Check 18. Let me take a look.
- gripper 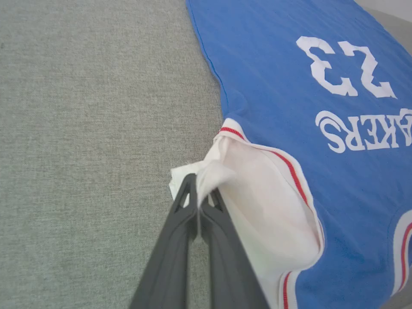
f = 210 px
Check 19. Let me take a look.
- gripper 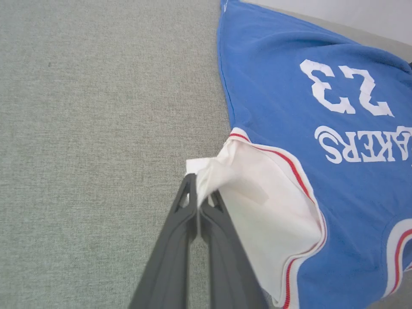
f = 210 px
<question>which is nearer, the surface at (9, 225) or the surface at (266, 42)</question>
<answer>Between the surface at (9, 225) and the surface at (266, 42), the lens is nearest to the surface at (9, 225).</answer>
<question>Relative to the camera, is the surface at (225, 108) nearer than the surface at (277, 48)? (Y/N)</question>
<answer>Y</answer>
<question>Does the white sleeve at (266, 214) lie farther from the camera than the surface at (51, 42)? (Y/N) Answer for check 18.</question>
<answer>N</answer>
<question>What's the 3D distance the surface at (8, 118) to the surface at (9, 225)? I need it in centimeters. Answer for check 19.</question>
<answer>The direct distance between the surface at (8, 118) and the surface at (9, 225) works out to 8.6 cm.</answer>
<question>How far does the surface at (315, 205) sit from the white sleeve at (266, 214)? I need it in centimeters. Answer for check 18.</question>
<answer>The vector from the white sleeve at (266, 214) to the surface at (315, 205) has a length of 5.7 cm.</answer>
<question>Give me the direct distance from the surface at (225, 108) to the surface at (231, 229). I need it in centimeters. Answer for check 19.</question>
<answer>The straight-line distance between the surface at (225, 108) and the surface at (231, 229) is 15.7 cm.</answer>
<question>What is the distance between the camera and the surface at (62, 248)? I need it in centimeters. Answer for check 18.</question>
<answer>The distance between the lens and the surface at (62, 248) is 12.7 cm.</answer>
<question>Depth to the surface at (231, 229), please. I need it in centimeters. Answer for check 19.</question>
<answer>From where the picture was taken, the surface at (231, 229) is about 7.3 cm away.</answer>
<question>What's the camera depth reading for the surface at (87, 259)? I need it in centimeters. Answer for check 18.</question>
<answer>The estimated depth of the surface at (87, 259) from the camera is 12.9 cm.</answer>
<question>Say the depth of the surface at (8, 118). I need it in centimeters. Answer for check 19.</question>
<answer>Relative to the camera, the surface at (8, 118) sits at a depth of 16.7 cm.</answer>
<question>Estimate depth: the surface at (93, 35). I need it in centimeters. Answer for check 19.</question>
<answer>The camera sees the surface at (93, 35) at a depth of 22.6 cm.</answer>
